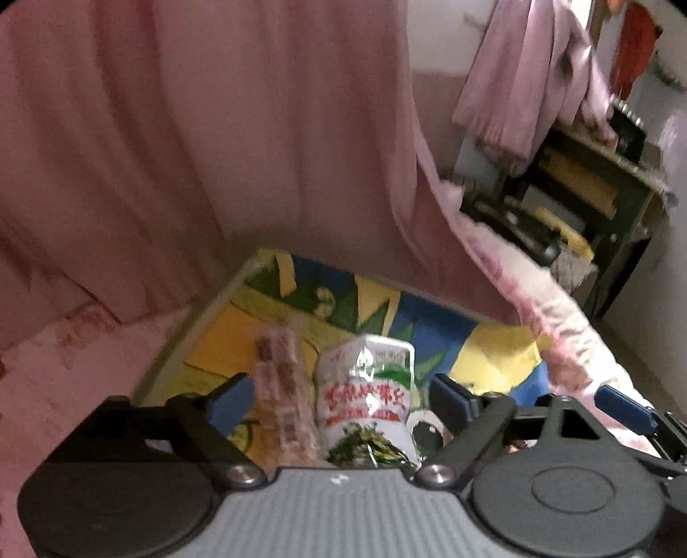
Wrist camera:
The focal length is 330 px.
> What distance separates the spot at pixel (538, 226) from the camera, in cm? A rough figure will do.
About 51 centimetres.
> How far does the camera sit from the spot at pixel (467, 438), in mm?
About 71 millimetres.
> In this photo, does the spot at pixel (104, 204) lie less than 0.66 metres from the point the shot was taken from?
Yes.
